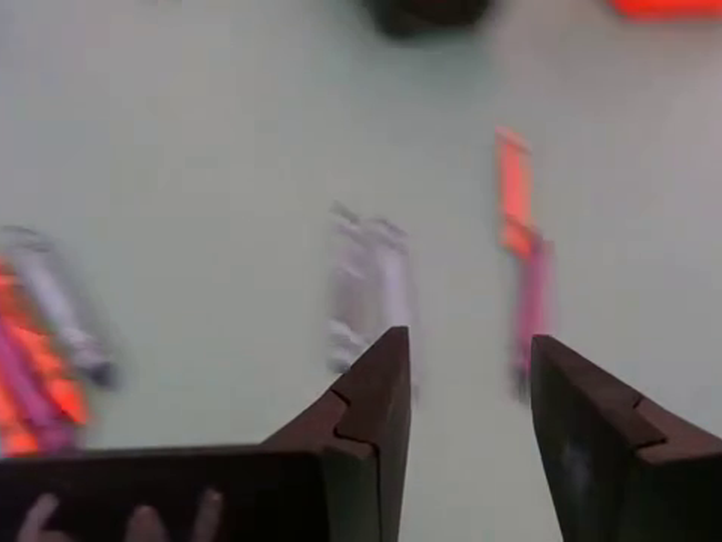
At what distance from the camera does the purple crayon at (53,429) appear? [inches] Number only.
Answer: 6.6
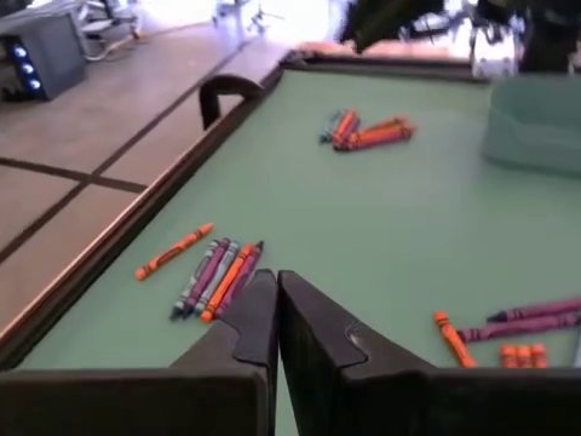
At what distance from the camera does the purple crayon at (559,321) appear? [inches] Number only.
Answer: 10.7
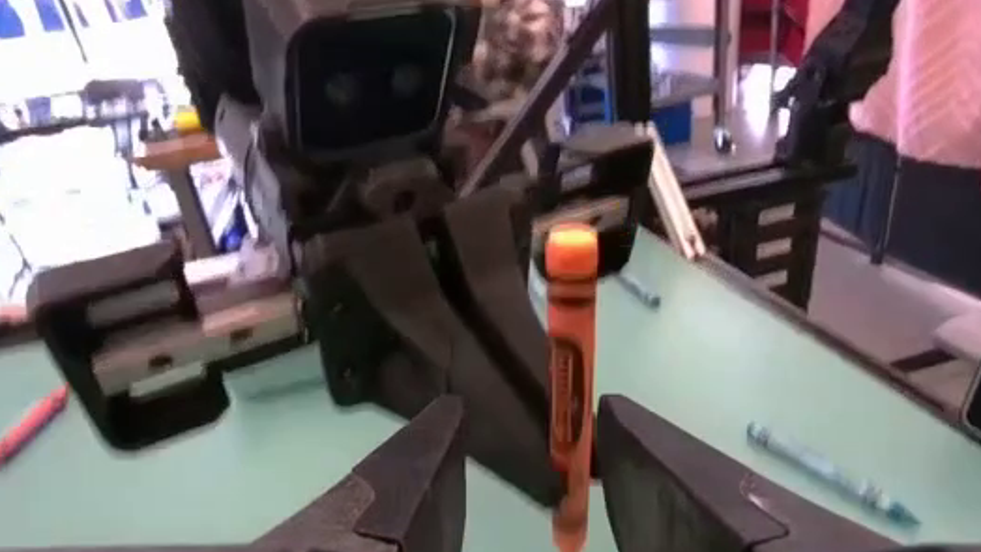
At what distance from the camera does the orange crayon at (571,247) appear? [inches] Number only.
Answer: 4.0
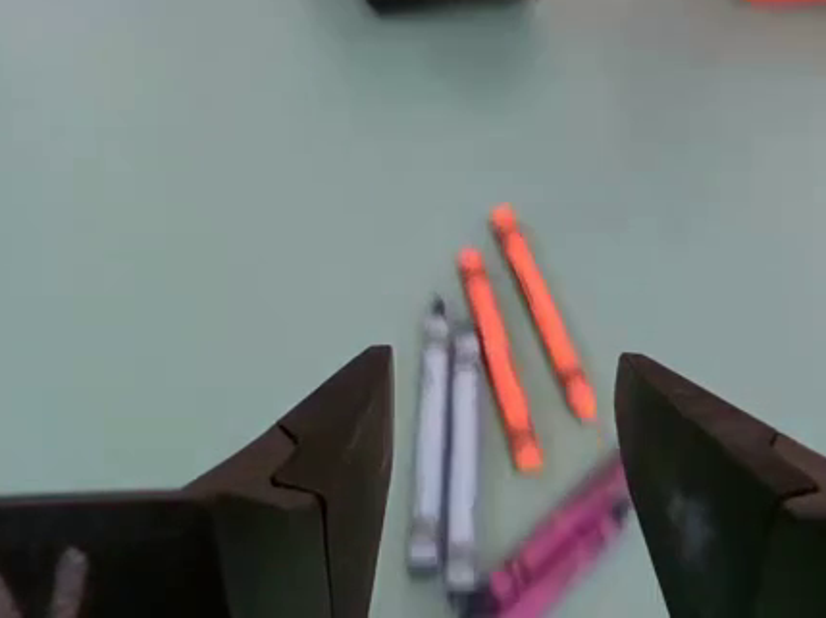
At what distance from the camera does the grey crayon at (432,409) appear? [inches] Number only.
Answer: 7.5
